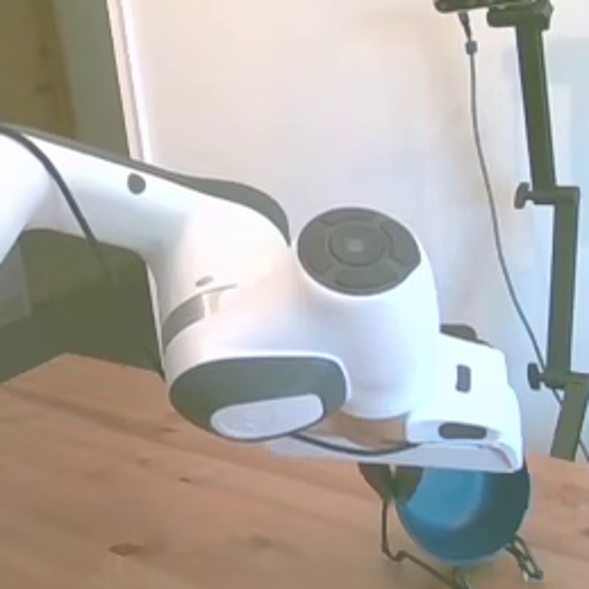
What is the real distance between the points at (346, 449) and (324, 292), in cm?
22.5
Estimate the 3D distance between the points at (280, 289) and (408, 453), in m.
0.224
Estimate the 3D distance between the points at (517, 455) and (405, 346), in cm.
16.6
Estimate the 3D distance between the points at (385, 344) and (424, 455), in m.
0.183
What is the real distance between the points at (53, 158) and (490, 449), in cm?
36.9
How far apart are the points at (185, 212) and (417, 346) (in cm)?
17.3
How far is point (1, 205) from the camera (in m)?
0.454
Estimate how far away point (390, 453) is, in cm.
67.2
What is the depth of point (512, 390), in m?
0.633
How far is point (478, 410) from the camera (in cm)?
59.3
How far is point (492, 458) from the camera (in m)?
0.644
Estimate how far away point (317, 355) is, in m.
0.525
